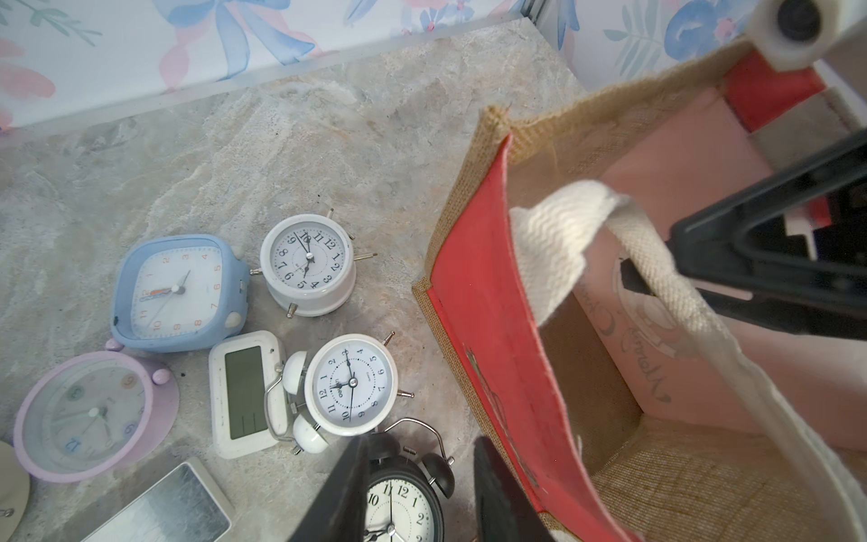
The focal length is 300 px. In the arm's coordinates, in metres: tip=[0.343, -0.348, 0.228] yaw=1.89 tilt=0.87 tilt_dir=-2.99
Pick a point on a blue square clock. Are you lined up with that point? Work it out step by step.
Blue square clock: at (181, 294)
Going straight down, the gripper lands at: (384, 420)
Offset right in the picture ≈ -0.179 m
Offset up in the picture ≈ 0.096 m
Picture right, in the arm's axes = (cos(yaw), sin(yaw)) = (cos(1.89), sin(1.89)) = (-0.314, 0.949)
Picture up, in the arm's axes = (-sin(yaw), cos(yaw)) = (-0.949, -0.314)
Move = offset right × picture right + offset up × picture up = -0.179 × (-0.314, 0.949) + 0.096 × (-0.949, -0.314) = (-0.035, -0.200) m
Goal = tip + move = (0.343, -0.348) + (-0.035, -0.200) = (0.308, -0.548) m
Distance to move = √((-0.035)² + (-0.200)²) = 0.203 m
Lined up (within 0.02 m)? 0.203 ≥ 0.02, so no
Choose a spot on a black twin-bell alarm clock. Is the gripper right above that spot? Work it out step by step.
Black twin-bell alarm clock: at (403, 507)
Going straight down, the gripper lands at: (384, 420)
Offset right in the picture ≈ 0.016 m
Offset up in the picture ≈ -0.058 m
Picture right, in the arm's axes = (cos(yaw), sin(yaw)) = (cos(1.89), sin(1.89)) = (-0.314, 0.949)
Picture up, in the arm's axes = (-sin(yaw), cos(yaw)) = (-0.949, -0.314)
Move = offset right × picture right + offset up × picture up = 0.016 × (-0.314, 0.949) + (-0.058) × (-0.949, -0.314) = (0.050, 0.033) m
Goal = tip + move = (0.343, -0.348) + (0.050, 0.033) = (0.393, -0.315) m
Distance to move = √(0.050² + 0.033²) = 0.060 m
Lined up (within 0.02 m)? 0.060 ≥ 0.02, so no
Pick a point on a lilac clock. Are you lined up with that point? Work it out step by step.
Lilac clock: at (94, 415)
Going straight down, the gripper lands at: (384, 420)
Offset right in the picture ≈ -0.218 m
Offset up in the picture ≈ 0.008 m
Picture right, in the arm's axes = (cos(yaw), sin(yaw)) = (cos(1.89), sin(1.89)) = (-0.314, 0.949)
Picture up, in the arm's axes = (-sin(yaw), cos(yaw)) = (-0.949, -0.314)
Move = offset right × picture right + offset up × picture up = -0.218 × (-0.314, 0.949) + 0.008 × (-0.949, -0.314) = (0.061, -0.209) m
Goal = tip + move = (0.343, -0.348) + (0.061, -0.209) = (0.404, -0.557) m
Distance to move = √(0.061² + (-0.209)²) = 0.218 m
Lined up (within 0.02 m)? 0.218 ≥ 0.02, so no
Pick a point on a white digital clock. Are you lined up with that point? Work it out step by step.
White digital clock: at (246, 394)
Going straight down, the gripper lands at: (384, 420)
Offset right in the picture ≈ -0.115 m
Offset up in the picture ≈ 0.021 m
Picture right, in the arm's axes = (cos(yaw), sin(yaw)) = (cos(1.89), sin(1.89)) = (-0.314, 0.949)
Picture up, in the arm's axes = (-sin(yaw), cos(yaw)) = (-0.949, -0.314)
Move = offset right × picture right + offset up × picture up = -0.115 × (-0.314, 0.949) + 0.021 × (-0.949, -0.314) = (0.016, -0.116) m
Goal = tip + move = (0.343, -0.348) + (0.016, -0.116) = (0.359, -0.464) m
Distance to move = √(0.016² + (-0.116)²) = 0.117 m
Lined up (within 0.02 m)? 0.117 ≥ 0.02, so no
